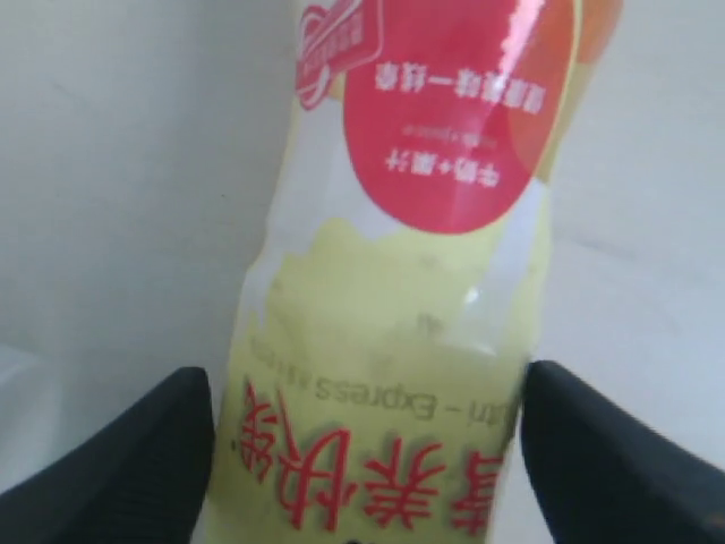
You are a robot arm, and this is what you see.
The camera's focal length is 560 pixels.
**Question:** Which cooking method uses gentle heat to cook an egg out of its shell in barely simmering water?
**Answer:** Poaching

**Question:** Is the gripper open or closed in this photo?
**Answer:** Open, around the bottle

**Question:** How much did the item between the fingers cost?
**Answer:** Can't tell from the photo

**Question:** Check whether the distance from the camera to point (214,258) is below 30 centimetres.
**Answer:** yes

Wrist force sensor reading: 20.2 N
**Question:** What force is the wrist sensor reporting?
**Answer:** The wrist sensor is reporting a force of 20.2 N.

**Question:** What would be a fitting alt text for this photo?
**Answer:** A yellow drink bottle with red Chinese lettering lies on a pale surface between two dark gripper fingers.

